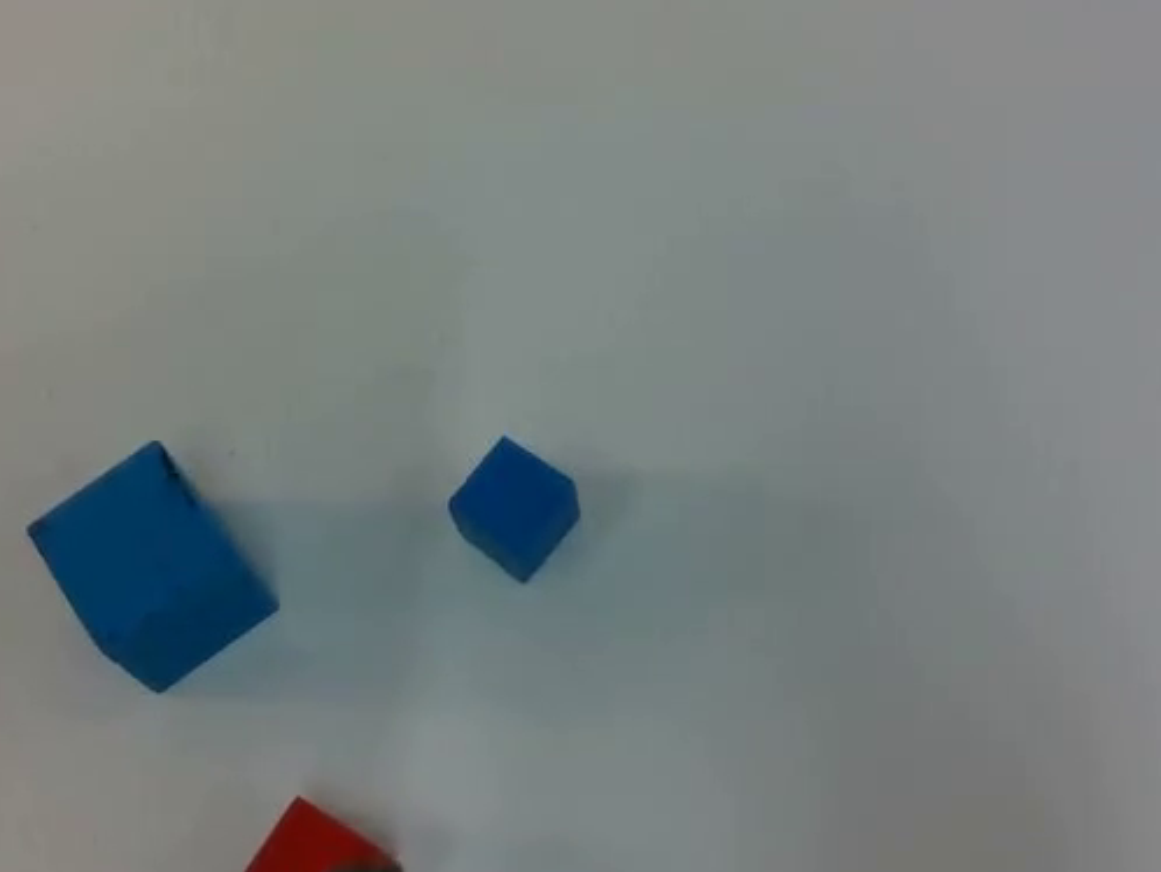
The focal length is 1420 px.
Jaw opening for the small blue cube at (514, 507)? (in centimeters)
I'd estimate 3.6 cm.
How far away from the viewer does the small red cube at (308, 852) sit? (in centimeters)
Roughly 40.5 cm from the viewpoint.
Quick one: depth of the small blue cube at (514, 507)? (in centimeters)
About 43.3 cm from the camera.
